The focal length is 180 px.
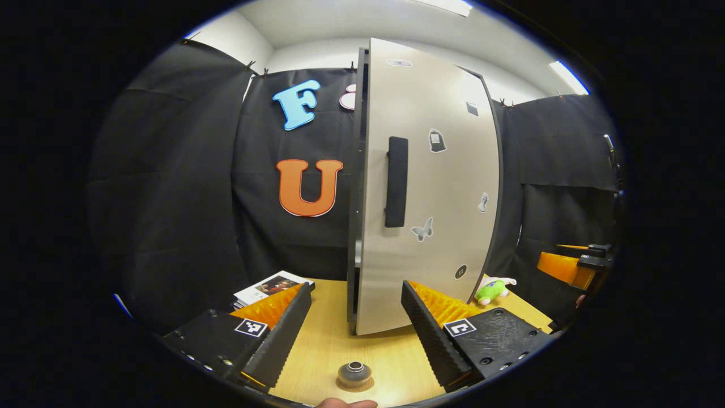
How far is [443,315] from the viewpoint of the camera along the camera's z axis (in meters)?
0.087

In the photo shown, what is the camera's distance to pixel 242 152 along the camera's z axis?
0.727 meters

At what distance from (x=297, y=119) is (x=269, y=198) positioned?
46.1 centimetres

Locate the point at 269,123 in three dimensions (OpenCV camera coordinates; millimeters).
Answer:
(-462, -475, 752)

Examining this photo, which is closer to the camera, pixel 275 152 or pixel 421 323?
pixel 421 323

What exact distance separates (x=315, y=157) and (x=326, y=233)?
1.309 feet

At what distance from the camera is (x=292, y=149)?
2.543 feet

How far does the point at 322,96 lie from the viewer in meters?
0.779

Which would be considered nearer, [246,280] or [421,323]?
[421,323]

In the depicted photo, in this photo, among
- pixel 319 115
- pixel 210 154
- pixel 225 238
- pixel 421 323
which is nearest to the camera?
pixel 421 323

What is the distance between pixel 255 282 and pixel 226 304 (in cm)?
24.3

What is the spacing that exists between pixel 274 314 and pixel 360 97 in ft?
1.339

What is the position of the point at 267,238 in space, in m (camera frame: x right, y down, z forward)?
(-0.451, 0.178, 0.779)

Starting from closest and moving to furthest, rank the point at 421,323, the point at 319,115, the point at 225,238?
the point at 421,323 → the point at 225,238 → the point at 319,115

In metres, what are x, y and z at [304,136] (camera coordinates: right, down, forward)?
(-0.268, -0.374, 0.780)

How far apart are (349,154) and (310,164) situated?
183mm

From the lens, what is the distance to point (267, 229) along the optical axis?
76.9cm

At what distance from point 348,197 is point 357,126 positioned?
0.499 m

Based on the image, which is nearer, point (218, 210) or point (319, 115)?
point (218, 210)

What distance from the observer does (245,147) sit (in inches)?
28.73

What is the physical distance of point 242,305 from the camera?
38.3 cm

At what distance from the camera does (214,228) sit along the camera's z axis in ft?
2.022

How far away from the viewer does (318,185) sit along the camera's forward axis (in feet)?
2.585
